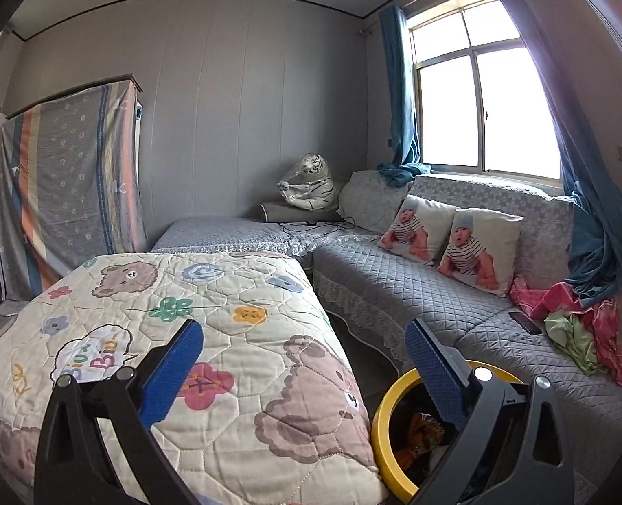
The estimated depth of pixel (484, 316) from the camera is 65.8 cm.
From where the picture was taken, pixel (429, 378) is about 8.3 cm away.
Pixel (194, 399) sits 22.8 cm from the camera.
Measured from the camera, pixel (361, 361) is 103.2 cm away.
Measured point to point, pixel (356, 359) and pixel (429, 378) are 107.0 cm apart.
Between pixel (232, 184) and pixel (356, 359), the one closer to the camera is pixel (356, 359).
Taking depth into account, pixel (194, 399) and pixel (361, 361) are 93.7 cm apart.
